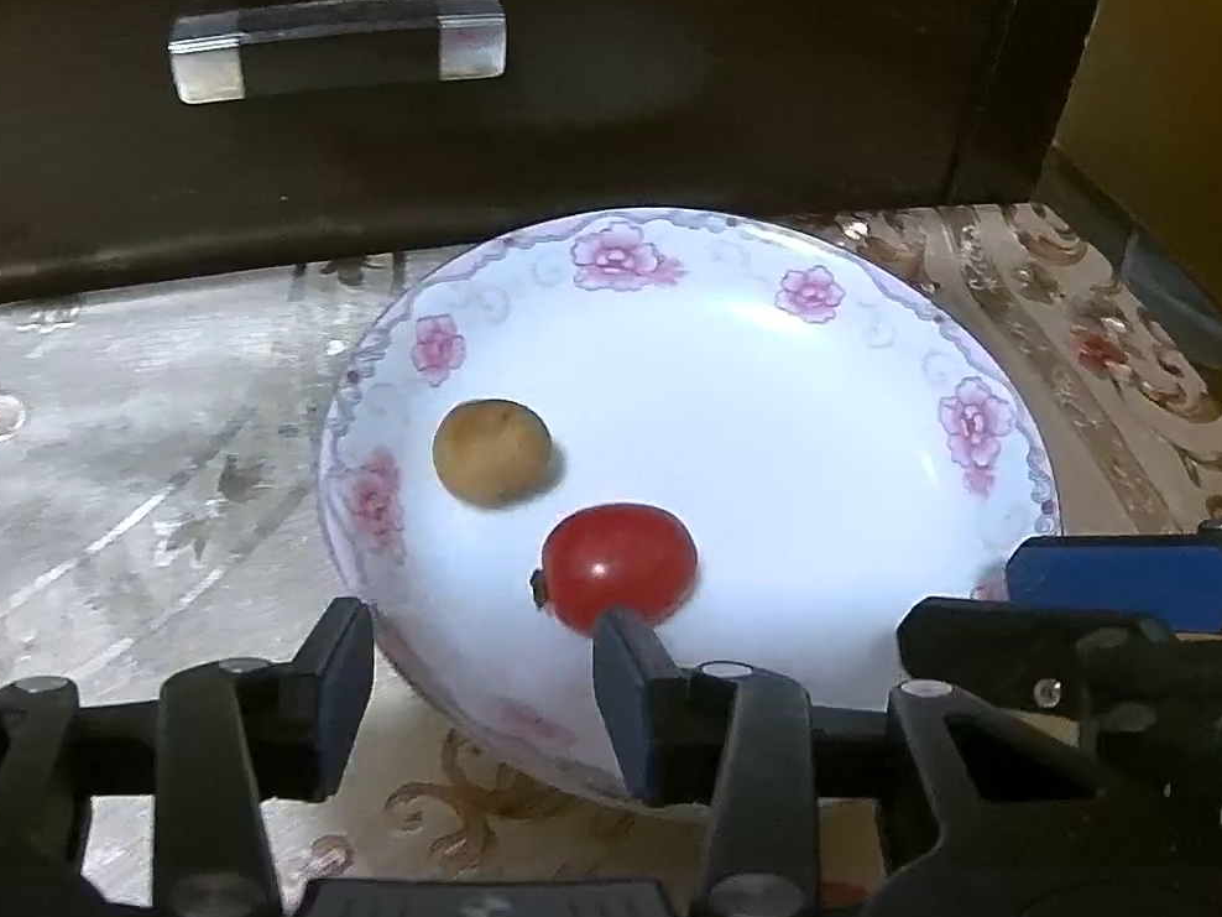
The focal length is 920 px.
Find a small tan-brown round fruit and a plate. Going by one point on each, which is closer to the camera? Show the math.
Small tan-brown round fruit: at (491, 449), depth ≈ 21.4 cm
Plate: at (908, 342), depth ≈ 24.2 cm
Depths: 21.4 < 24.2
Closer: small tan-brown round fruit
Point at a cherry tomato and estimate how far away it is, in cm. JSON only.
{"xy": [620, 566], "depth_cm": 19.2}
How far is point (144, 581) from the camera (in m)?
0.218
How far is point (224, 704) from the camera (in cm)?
9.2
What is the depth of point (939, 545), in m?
0.212
